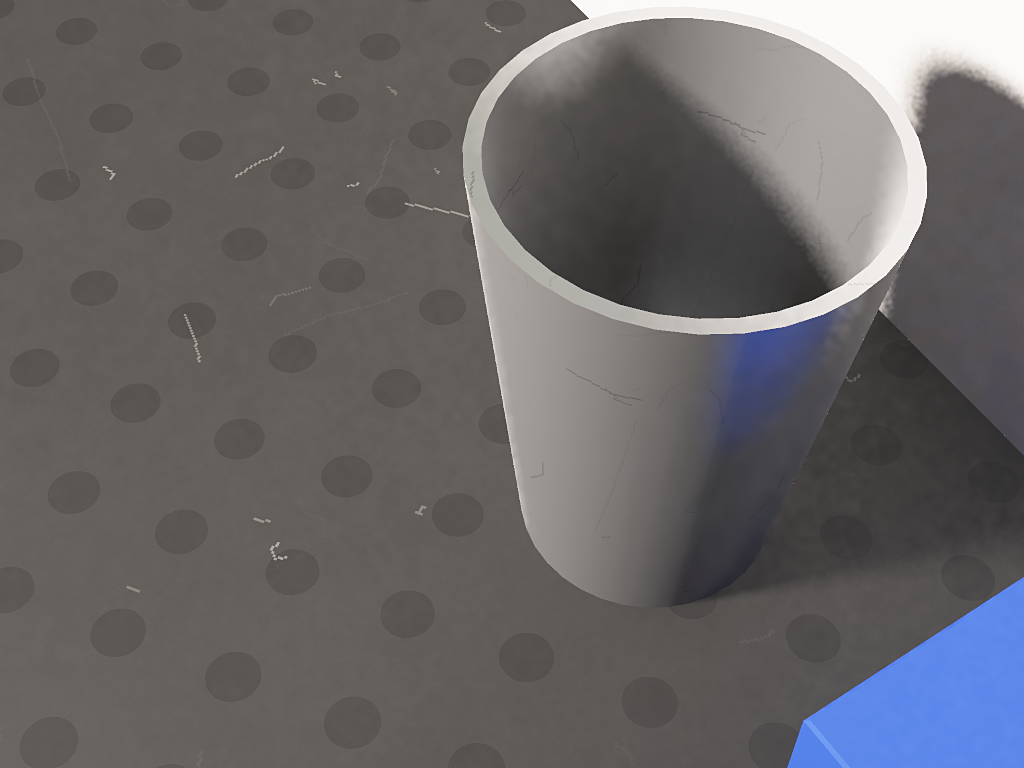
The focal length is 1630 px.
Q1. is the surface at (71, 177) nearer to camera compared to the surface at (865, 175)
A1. No.

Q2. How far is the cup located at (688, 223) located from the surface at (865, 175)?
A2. About 0.045m.

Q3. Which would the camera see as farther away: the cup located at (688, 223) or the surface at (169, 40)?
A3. The surface at (169, 40).

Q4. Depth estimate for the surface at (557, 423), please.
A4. About 0.275m.

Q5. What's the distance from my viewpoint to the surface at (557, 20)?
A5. About 0.431m.

